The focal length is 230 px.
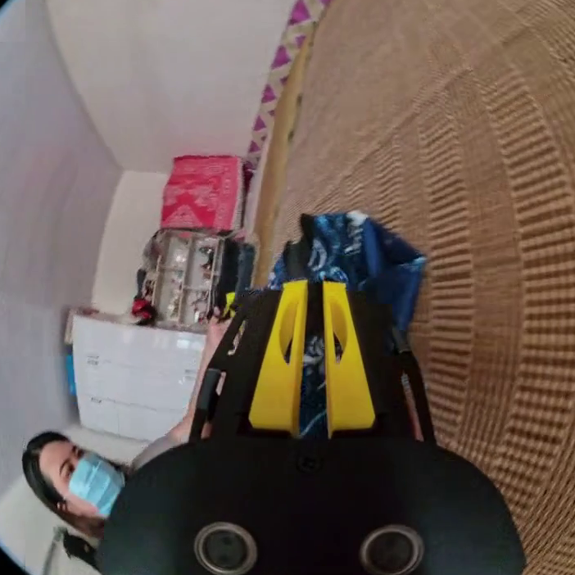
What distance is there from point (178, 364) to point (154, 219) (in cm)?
261.2

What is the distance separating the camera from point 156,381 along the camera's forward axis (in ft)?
10.287

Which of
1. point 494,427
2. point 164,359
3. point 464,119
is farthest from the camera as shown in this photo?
point 164,359

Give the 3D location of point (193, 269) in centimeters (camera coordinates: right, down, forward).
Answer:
(-172.5, -33.2, 406.3)

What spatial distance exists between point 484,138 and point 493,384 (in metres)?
0.267

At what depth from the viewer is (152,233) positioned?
151.06 inches

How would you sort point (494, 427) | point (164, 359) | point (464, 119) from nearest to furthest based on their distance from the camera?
point (494, 427)
point (464, 119)
point (164, 359)

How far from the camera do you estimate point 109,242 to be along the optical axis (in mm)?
3596

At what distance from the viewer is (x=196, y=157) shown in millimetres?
3460

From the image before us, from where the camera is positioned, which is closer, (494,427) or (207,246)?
(494,427)

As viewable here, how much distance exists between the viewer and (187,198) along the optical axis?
3.532 metres

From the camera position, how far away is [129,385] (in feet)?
9.894

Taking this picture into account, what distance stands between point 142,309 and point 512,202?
427.6cm

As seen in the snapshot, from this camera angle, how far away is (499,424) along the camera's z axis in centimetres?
13.1

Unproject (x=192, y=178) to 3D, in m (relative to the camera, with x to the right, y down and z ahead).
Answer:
(-1.631, -1.812, 3.494)

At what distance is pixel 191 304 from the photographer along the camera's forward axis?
4.058 metres

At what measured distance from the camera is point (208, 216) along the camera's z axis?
11.755 ft

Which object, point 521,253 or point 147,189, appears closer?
point 521,253

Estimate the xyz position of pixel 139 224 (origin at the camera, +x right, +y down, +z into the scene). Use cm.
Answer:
(-278.0, -113.6, 376.9)

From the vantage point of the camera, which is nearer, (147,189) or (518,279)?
(518,279)

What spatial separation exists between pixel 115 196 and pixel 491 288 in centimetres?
530.0

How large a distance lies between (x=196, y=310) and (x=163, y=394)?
1.577 meters

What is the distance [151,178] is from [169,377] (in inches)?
143.17
